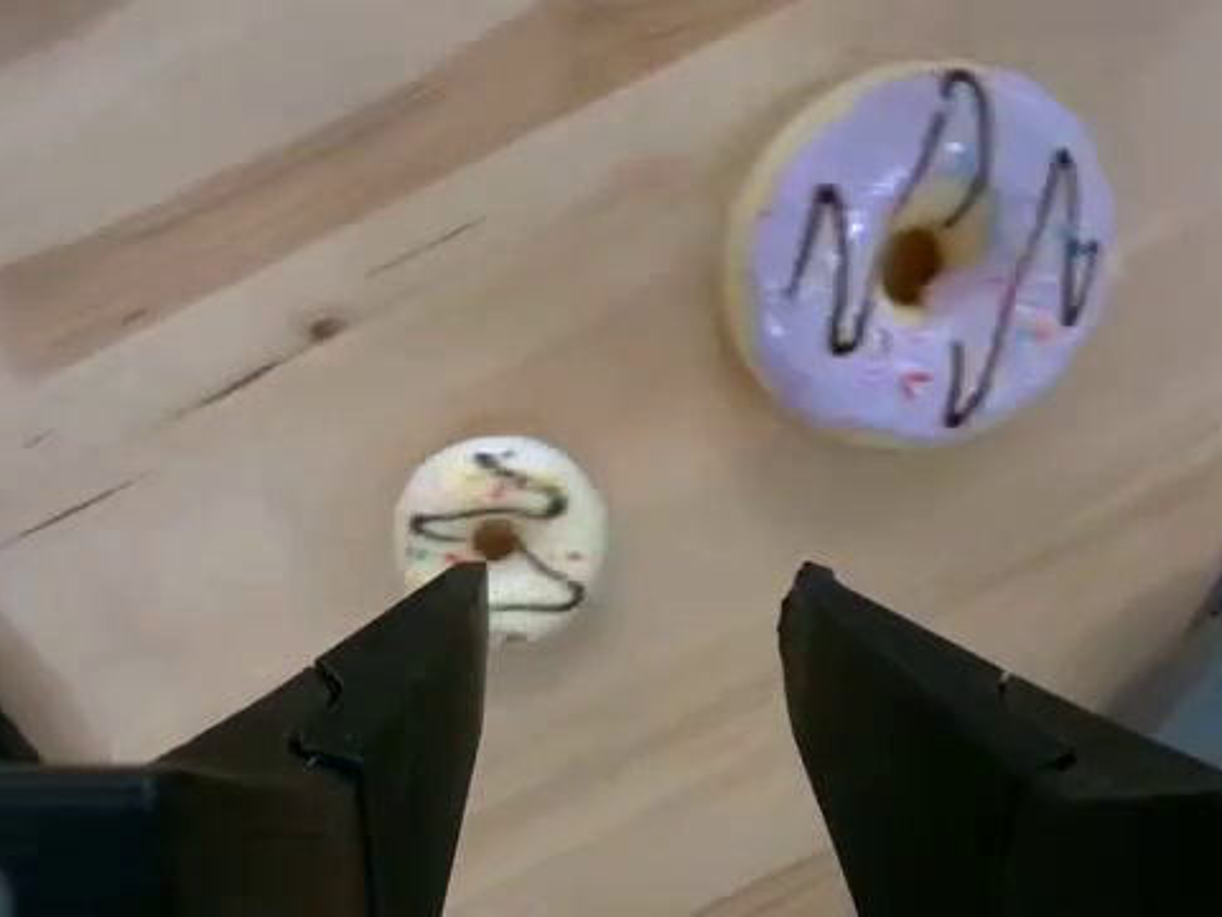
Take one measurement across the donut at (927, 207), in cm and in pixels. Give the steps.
Actual span: about 7.4 cm
Edges: (899, 443), (937, 63)
Apparent span = sqrt((937 - 899)^2 + (443 - 63)^2) = 382 px
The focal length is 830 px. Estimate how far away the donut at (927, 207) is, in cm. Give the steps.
Distance = focal length * actual span / apparent span = 830 * 7.4 / 382 = 16.1 cm
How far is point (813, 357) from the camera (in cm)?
16.9
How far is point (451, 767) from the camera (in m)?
0.083
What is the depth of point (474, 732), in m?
0.095
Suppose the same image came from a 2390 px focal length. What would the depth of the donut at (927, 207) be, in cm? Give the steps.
Distance = focal length * actual span / apparent span = 2390 * 7.4 / 382 = 46.3 cm
